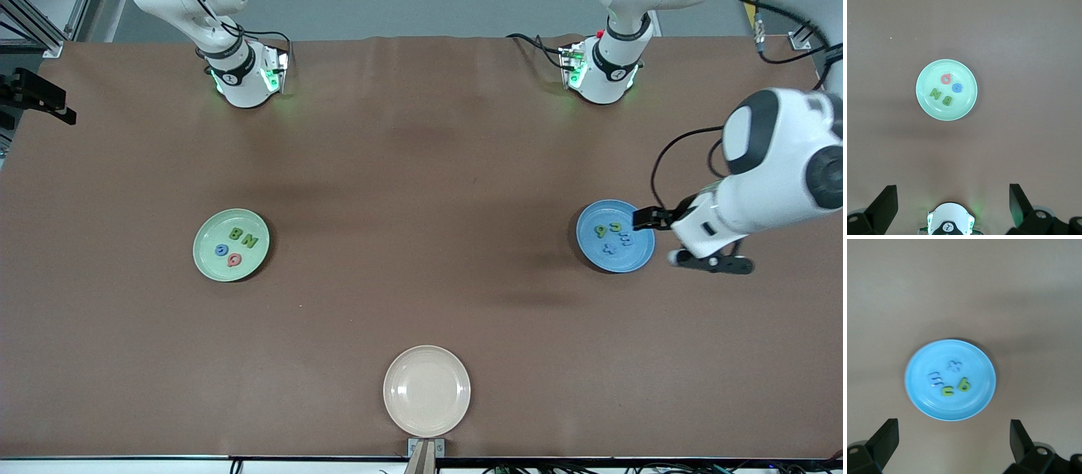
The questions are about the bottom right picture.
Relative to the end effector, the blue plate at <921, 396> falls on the left.
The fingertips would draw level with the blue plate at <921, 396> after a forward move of 28.0 centimeters.
